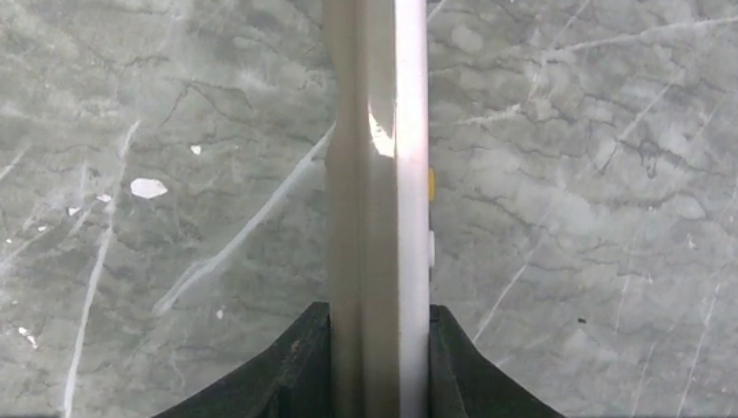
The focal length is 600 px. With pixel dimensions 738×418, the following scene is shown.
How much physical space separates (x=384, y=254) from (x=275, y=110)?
0.064 m

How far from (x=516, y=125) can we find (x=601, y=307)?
0.071 metres

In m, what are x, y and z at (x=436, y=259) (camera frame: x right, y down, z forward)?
(0.021, 0.016, 0.180)

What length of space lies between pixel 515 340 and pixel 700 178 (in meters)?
0.091

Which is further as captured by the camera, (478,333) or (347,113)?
(478,333)

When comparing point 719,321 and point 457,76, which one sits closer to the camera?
point 457,76

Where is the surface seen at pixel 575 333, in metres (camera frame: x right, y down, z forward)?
(0.071, 0.043, 0.198)

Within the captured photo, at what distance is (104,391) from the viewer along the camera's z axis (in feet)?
0.512

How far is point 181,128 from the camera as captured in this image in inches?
6.15

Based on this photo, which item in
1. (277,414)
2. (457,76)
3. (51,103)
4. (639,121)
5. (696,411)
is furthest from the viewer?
(696,411)

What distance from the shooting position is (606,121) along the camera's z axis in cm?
19.4

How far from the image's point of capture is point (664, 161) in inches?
7.98

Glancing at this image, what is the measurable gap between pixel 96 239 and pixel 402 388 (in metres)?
0.088

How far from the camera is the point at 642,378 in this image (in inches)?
8.23

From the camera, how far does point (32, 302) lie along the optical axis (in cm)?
14.9

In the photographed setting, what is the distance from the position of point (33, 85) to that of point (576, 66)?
0.501ft

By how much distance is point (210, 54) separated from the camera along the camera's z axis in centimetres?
15.7

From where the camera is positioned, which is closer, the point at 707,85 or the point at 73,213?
the point at 73,213

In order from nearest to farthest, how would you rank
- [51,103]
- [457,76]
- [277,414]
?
[277,414] → [51,103] → [457,76]

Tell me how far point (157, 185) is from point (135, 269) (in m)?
0.022

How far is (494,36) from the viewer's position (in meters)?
0.180

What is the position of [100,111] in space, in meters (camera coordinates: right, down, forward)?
(-0.065, -0.024, 0.151)

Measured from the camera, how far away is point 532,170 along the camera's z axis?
0.188 m
